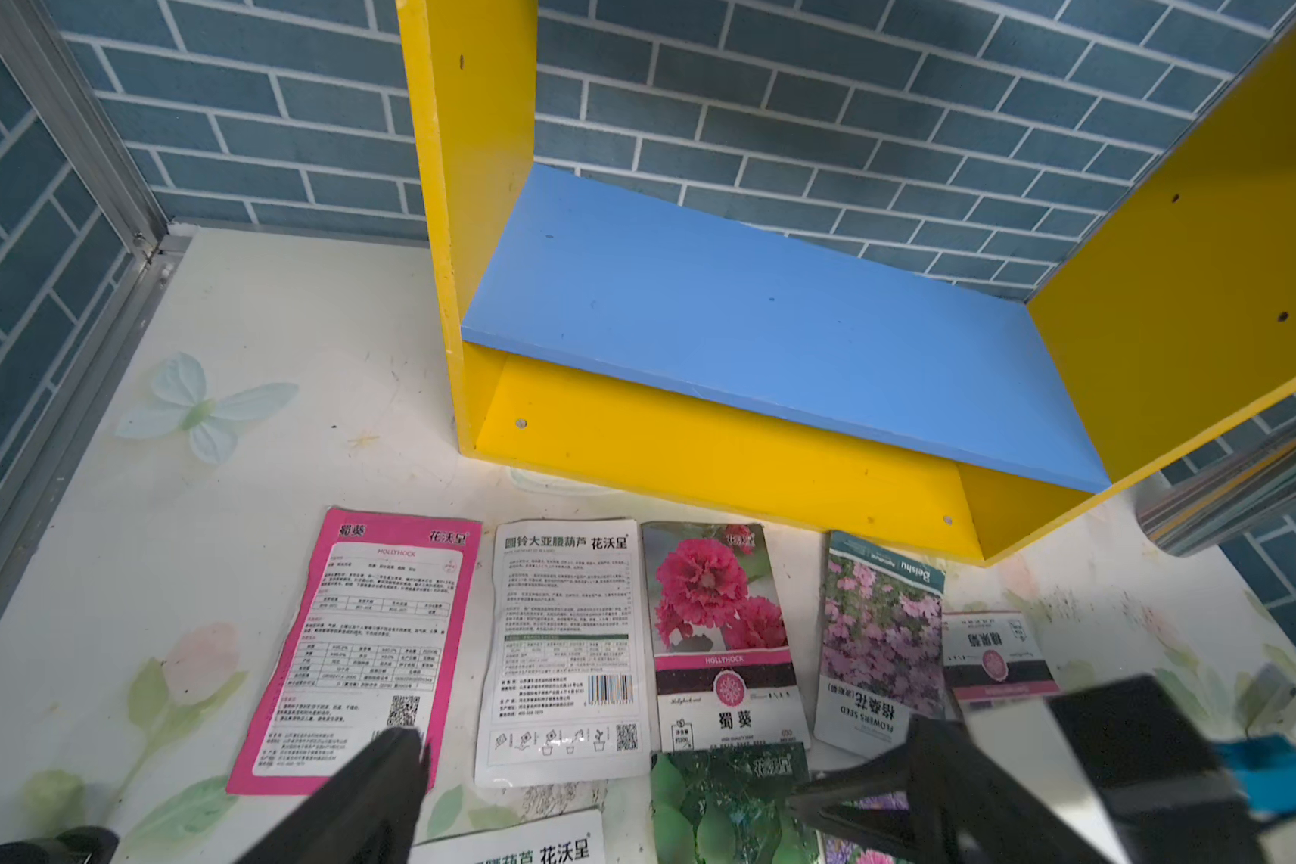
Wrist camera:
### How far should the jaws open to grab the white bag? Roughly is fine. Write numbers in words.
One hundred fourteen millimetres

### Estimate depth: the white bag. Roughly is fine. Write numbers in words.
Three hundred sixty-eight millimetres

